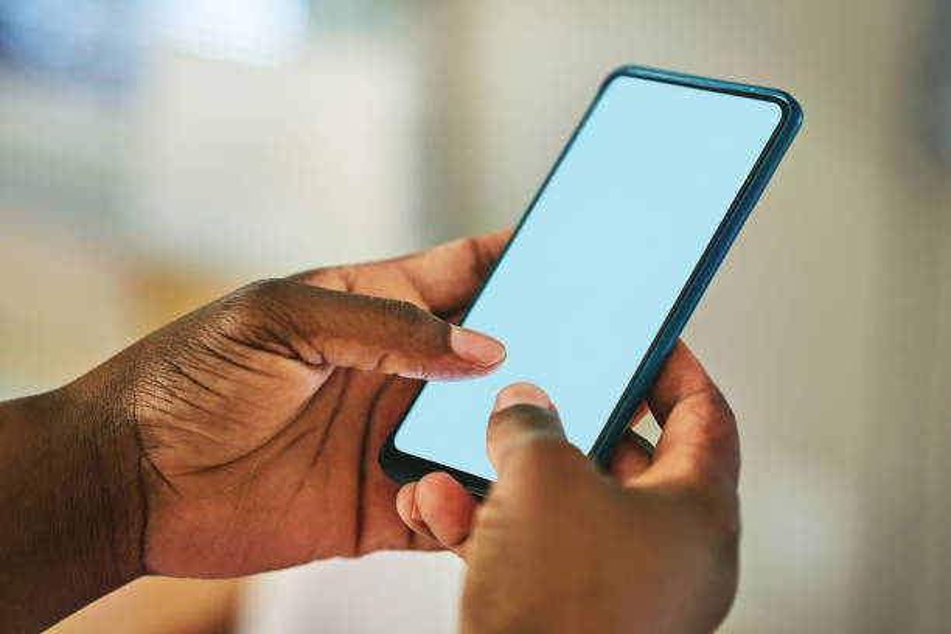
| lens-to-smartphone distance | 35.6 centimetres |
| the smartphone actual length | 14.8 centimetres |
